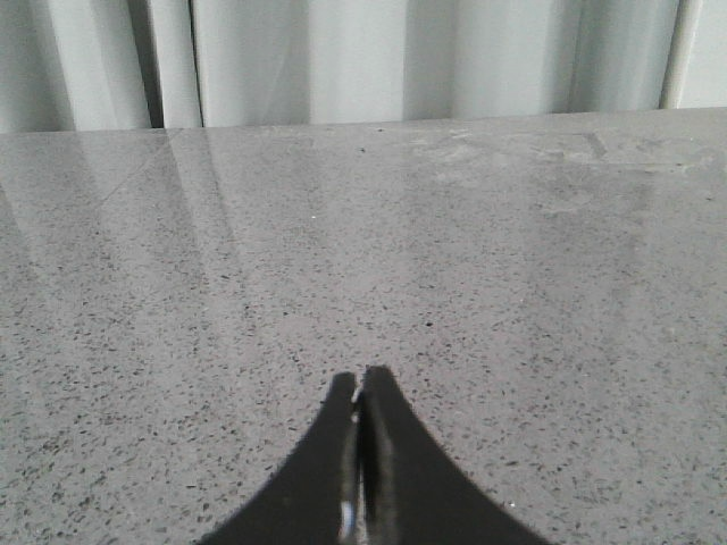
Prompt: distance camera the spot at pixel column 460, row 329
I need it in metres. Digits only.
Response: 0.273

Prompt: Seen from the camera, which is farther off, the spot at pixel column 366, row 495 or the spot at pixel column 176, row 242?
Response: spot at pixel column 176, row 242

Prompt: Relative to the spot at pixel column 511, row 259, how far back does the spot at pixel column 435, row 218 sit (metres)? Digits only.
Response: 0.060

Prompt: Distance from the spot at pixel column 460, row 329 to the spot at pixel column 710, row 501 (metres)? Digits only.
Response: 0.120

Prompt: quick q: the spot at pixel column 710, row 501 under 0.08 m from the cam? (yes/no)
Response: No.

